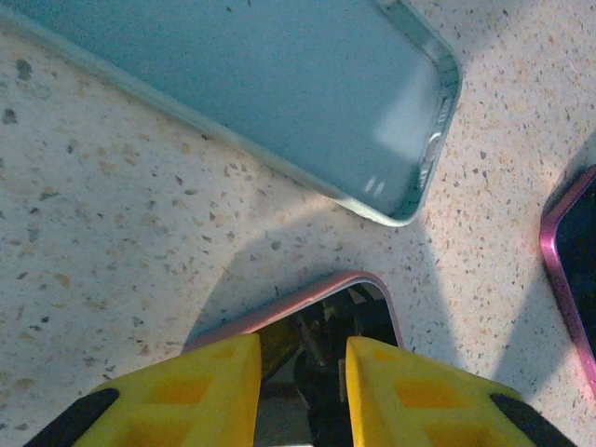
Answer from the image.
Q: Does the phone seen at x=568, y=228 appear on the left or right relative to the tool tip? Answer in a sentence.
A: The phone seen at x=568, y=228 lies to the gripper's right.
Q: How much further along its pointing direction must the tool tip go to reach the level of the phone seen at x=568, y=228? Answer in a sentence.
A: To be level with the phone seen at x=568, y=228, the gripper must still advance 9.7 centimeters.
